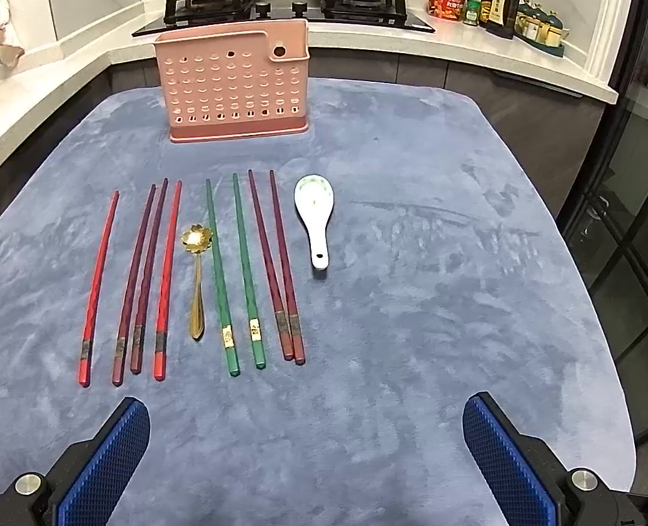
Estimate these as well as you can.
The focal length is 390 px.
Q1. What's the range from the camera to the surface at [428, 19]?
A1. Approximately 99.3 centimeters.

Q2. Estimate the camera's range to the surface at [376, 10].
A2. The camera is 91.2 centimeters from the surface at [376, 10].

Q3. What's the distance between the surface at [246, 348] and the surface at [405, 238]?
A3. My estimate is 18.4 centimeters.

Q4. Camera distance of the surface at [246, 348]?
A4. The depth is 27.8 centimeters.

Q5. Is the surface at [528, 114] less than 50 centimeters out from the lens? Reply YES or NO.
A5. NO

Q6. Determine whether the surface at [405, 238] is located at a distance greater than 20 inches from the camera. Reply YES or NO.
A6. NO

